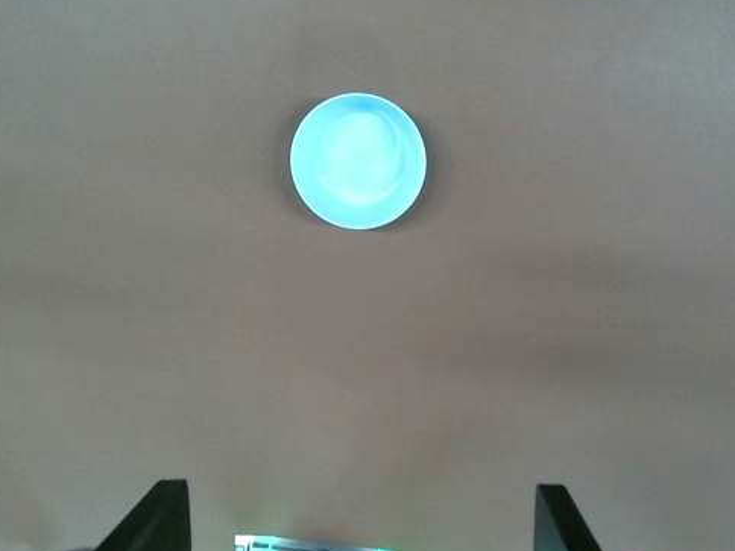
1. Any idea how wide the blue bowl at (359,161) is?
12.3 cm
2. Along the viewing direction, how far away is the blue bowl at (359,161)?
56.2 cm
